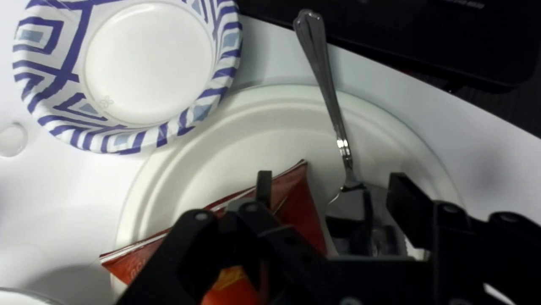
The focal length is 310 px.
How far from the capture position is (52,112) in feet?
0.641

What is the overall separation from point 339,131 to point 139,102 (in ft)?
0.485

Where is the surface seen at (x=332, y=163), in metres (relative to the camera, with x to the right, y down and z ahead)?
(0.041, 0.007, 0.216)

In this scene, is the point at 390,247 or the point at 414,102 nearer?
the point at 390,247

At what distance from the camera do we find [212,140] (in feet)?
0.701

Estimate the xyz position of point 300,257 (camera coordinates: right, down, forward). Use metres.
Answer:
(0.008, 0.029, 0.087)

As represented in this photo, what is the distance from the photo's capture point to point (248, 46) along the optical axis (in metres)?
0.237

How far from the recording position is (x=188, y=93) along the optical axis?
23.0 cm

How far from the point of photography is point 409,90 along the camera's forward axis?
227 mm

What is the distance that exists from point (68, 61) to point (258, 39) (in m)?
0.141

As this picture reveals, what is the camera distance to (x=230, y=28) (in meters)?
0.199

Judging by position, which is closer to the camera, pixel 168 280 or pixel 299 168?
pixel 168 280

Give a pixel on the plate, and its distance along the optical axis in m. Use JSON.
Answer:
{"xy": [253, 140], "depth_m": 0.220}

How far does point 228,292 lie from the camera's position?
5.95 inches

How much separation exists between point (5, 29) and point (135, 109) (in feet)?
0.436

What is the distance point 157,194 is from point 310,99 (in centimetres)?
12.0

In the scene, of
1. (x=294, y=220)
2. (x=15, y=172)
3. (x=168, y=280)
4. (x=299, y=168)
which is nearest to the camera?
(x=168, y=280)

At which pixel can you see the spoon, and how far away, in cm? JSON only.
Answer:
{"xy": [334, 114], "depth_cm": 21.1}

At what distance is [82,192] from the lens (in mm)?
222
